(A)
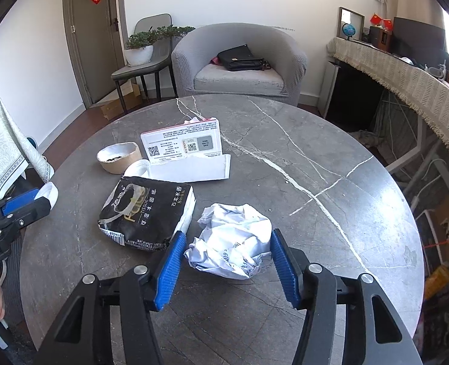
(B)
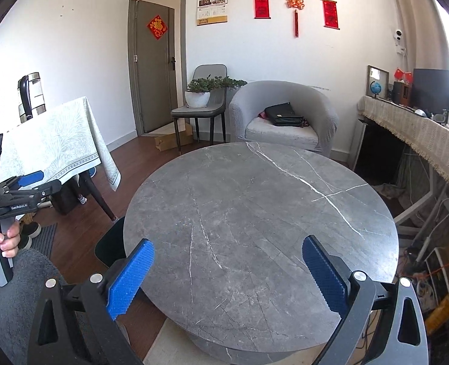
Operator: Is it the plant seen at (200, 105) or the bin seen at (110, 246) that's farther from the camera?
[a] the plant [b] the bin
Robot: [a]
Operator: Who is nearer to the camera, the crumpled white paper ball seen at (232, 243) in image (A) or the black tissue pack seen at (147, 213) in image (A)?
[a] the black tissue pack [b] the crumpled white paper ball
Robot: [b]
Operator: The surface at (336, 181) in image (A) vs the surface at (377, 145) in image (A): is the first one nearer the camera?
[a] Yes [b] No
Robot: [a]
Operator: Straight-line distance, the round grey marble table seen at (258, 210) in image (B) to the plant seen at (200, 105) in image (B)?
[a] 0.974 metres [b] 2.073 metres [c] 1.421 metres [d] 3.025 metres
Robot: [c]
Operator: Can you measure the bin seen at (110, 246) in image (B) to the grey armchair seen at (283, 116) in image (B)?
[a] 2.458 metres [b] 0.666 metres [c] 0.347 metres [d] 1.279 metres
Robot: [d]
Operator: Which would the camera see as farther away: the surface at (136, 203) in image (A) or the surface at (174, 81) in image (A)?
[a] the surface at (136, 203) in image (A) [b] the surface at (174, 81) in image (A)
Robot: [b]
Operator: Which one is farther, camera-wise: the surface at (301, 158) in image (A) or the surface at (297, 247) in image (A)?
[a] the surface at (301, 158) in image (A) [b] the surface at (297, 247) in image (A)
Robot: [a]
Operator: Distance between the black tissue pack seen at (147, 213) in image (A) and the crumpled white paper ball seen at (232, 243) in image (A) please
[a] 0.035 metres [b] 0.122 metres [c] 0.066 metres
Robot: [c]
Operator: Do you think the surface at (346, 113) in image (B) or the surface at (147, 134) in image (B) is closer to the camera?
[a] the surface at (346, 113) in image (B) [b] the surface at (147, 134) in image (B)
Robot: [a]
